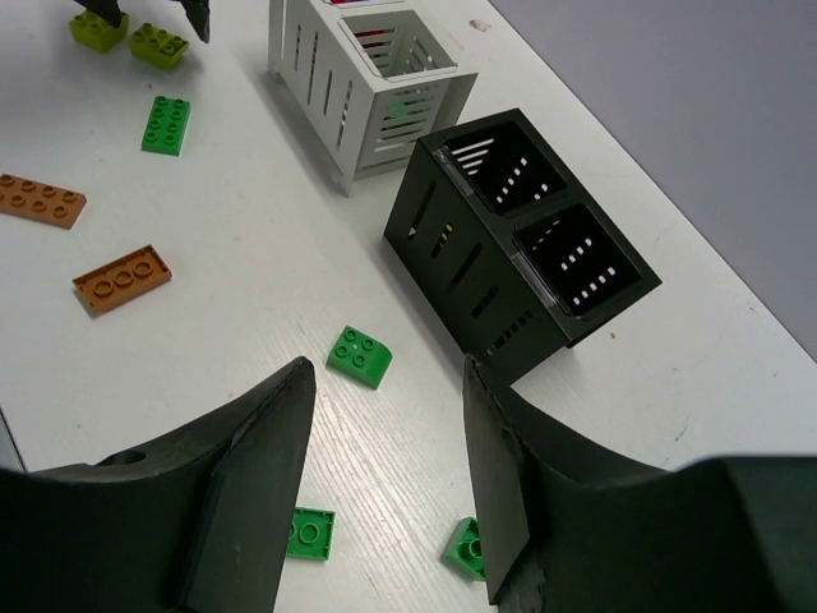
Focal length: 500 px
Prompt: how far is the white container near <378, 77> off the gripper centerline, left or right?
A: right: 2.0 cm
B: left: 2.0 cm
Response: B

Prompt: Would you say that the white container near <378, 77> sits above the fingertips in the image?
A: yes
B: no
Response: A

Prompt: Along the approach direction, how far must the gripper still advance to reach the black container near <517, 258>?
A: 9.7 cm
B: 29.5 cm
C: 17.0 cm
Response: C

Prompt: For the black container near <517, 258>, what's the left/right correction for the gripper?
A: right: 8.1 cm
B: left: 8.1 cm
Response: A

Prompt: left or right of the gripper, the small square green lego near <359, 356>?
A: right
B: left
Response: B

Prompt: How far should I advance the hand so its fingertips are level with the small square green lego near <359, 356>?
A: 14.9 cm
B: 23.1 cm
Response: A

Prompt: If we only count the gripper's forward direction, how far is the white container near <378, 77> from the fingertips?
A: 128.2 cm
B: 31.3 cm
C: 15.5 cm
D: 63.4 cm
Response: B

